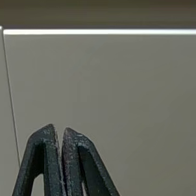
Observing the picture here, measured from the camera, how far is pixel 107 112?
309 mm

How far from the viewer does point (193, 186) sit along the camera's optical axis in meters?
0.360

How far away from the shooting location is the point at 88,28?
278 mm

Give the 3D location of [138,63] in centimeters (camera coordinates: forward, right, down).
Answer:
(28.7, 2.5, -2.1)

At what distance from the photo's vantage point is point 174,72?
292 mm

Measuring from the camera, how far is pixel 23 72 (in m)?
0.288

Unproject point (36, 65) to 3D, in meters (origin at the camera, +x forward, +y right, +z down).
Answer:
(0.285, -0.042, -0.022)

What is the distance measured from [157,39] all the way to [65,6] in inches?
2.40

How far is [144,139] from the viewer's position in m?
0.327

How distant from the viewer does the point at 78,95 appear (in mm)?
300

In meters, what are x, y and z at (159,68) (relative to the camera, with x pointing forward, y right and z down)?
(0.290, 0.038, -0.018)

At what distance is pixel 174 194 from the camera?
1.197 feet

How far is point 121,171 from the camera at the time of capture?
0.346m
